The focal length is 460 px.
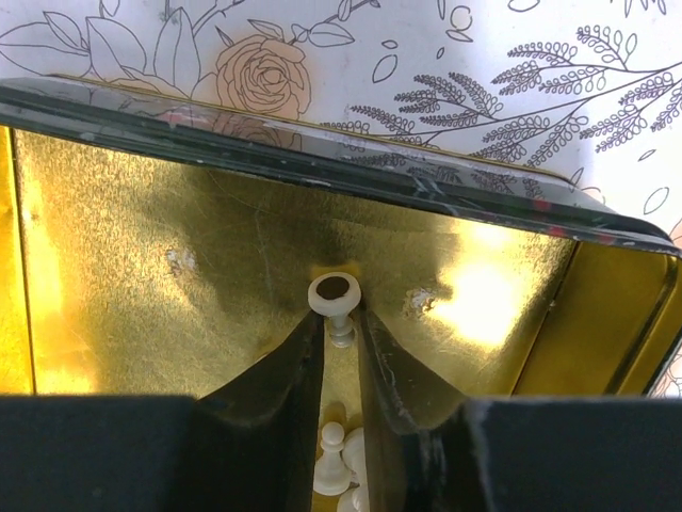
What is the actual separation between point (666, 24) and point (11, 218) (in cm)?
19.4

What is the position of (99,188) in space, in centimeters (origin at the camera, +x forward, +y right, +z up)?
(13.6, -7.1, 2.0)

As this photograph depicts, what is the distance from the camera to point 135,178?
0.135m

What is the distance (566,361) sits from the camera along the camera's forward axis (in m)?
0.137

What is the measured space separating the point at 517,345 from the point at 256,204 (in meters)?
0.099

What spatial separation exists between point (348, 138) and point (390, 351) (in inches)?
2.47

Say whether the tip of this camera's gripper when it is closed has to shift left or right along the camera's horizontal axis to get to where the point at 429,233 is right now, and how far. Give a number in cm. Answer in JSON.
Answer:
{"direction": "right", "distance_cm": 2.7}

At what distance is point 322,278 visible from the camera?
14.4cm

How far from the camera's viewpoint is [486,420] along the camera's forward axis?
32 millimetres

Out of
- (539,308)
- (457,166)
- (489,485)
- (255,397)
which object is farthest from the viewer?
(539,308)

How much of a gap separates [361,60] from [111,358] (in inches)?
5.05

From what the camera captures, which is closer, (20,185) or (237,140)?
(237,140)

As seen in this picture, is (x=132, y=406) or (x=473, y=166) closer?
(x=132, y=406)

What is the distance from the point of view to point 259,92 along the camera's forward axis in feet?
0.423

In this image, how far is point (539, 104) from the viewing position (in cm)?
13.0

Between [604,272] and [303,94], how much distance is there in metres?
0.097

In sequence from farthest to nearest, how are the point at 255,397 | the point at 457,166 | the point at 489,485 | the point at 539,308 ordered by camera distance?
the point at 539,308
the point at 457,166
the point at 255,397
the point at 489,485

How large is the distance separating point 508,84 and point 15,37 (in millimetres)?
135

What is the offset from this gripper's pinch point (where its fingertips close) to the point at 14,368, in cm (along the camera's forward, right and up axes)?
(0.0, -10.7, -1.7)

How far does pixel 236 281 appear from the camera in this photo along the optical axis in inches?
5.82

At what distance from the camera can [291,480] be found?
6.2 cm

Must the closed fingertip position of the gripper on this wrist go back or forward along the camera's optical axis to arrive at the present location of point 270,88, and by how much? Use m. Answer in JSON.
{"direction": "back", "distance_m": 0.021}

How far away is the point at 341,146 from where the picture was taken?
129 millimetres

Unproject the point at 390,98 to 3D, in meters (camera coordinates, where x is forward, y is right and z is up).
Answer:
(0.129, 0.014, 0.044)

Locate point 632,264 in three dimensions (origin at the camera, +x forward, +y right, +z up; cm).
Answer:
(11.3, 7.3, -0.2)

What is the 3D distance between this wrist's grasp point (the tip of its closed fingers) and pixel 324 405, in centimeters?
4.0
